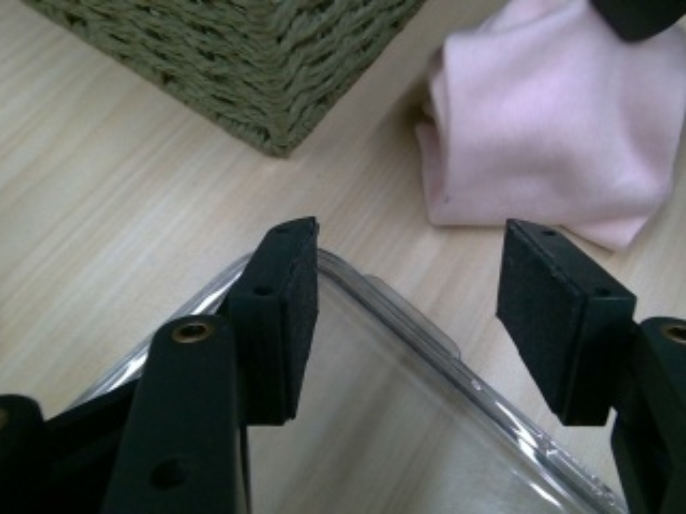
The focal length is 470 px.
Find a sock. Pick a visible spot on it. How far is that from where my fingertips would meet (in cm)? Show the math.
Where the fingertips would meet: pixel (421, 283), depth ≈ 11.2 cm
Sock: pixel (558, 129), depth ≈ 14.3 cm
Forward = object depth − fingertip depth = 14.3 − 11.2 = 3.1 cm
Right of the fingertips ≈ 4.5 cm
Down from the fingertips ≈ -4.6 cm
Distance = √(forward² + right² + down²) = √(3.1² + 4.5² + (-4.6)²) = 7.1 cm
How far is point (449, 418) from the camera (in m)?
0.148
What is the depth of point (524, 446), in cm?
14.6
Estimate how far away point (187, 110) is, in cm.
19.2
